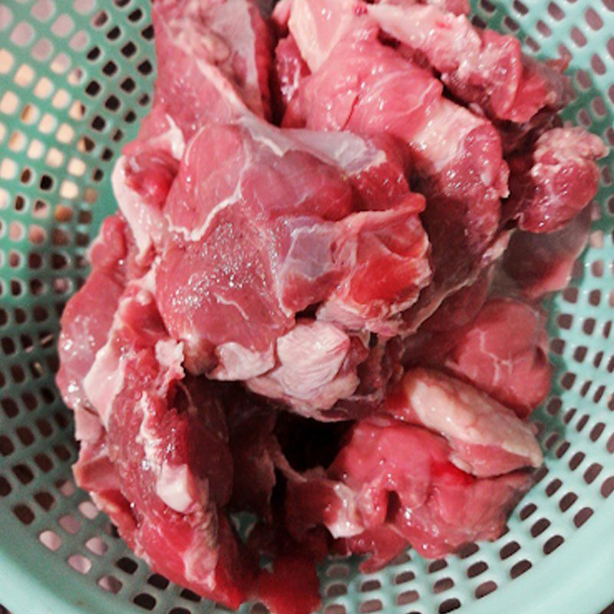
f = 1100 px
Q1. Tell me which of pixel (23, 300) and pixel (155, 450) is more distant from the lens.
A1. pixel (23, 300)

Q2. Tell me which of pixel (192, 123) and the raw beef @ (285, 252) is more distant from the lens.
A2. pixel (192, 123)

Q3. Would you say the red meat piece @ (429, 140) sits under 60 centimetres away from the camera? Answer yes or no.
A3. yes

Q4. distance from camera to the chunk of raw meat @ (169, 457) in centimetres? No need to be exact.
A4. approximately 40 centimetres

